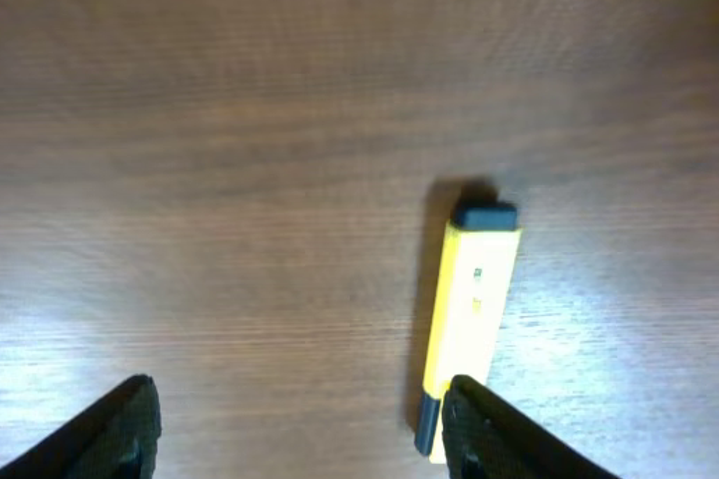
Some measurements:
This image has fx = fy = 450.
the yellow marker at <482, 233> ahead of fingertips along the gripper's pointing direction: 3 inches.
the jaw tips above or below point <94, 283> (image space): Below.
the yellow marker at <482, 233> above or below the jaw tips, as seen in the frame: Above.
